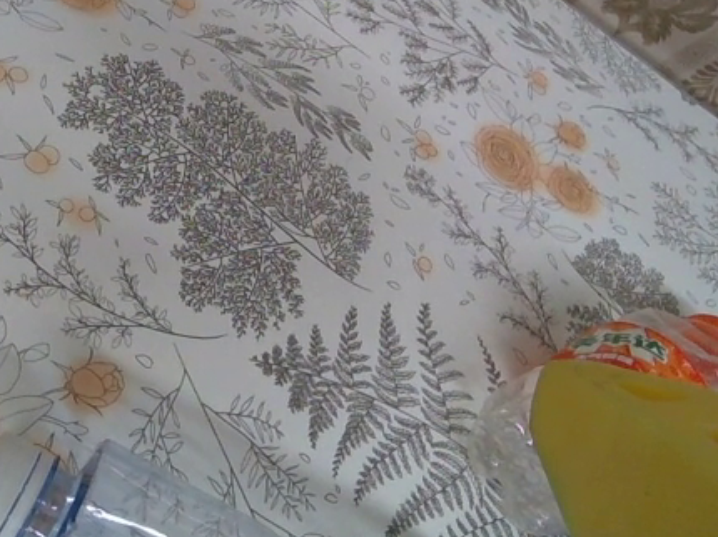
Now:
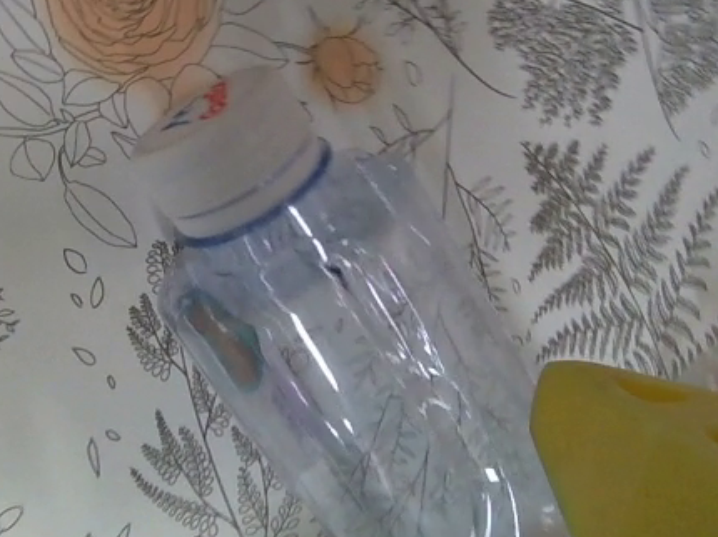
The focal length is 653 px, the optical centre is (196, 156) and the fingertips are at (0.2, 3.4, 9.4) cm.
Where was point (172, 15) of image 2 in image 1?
out of view
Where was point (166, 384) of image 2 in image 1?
out of view
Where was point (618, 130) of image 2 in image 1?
[319, 310]
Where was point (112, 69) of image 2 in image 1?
out of view
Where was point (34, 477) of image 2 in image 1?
out of view
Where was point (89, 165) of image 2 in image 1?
out of view
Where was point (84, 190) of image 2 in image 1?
out of view
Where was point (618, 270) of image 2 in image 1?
[381, 401]
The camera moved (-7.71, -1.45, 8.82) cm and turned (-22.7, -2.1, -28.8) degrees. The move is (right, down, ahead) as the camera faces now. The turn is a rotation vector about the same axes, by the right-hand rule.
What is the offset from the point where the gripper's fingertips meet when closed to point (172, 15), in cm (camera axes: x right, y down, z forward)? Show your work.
In image 1: out of view, so can't triangulate
Depth by eye ≈ 14.5 cm
Right of the camera = (x − centre x) × depth / focal length = (172 − 196) × 14.5 / 653 = -0.5 cm
Down from the camera = (y − centre y) × depth / focal length = (15 − 156) × 14.5 / 653 = -3.1 cm
From the fingertips = (right, down, depth) − fingertips = (-0.5, -3.1, 14.5) − (0.2, 3.4, 9.4) = (-0.7, -6.5, 5.1) cm
Is that point where the fingertips would close? no
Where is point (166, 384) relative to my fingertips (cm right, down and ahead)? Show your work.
In image 1: out of view, so can't triangulate
Depth by eye ≈ 15.0 cm
Right of the camera = (x − centre x) × depth / focal length = (166 − 196) × 15.0 / 653 = -0.7 cm
Down from the camera = (y − centre y) × depth / focal length = (384 − 156) × 15.0 / 653 = 5.2 cm
From the fingertips = (right, down, depth) − fingertips = (-0.7, 5.2, 15.0) − (0.2, 3.4, 9.4) = (-0.9, 1.8, 5.6) cm
Is that point where the fingertips would close? no
